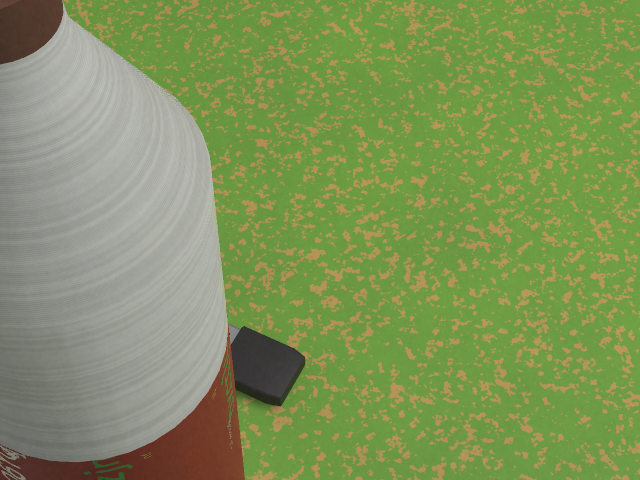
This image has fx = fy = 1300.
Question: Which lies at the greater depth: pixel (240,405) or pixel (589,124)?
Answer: Pixel (589,124), it's more distant.

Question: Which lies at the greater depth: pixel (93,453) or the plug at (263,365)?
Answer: The plug at (263,365), it's more distant.

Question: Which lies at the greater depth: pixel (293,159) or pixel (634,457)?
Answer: Pixel (293,159), it's more distant.

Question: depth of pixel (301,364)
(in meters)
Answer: About 0.566 m from the camera.

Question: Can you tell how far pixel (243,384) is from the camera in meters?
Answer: 0.559 m, roughly.

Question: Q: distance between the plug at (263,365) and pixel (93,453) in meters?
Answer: Just about 0.192 m.

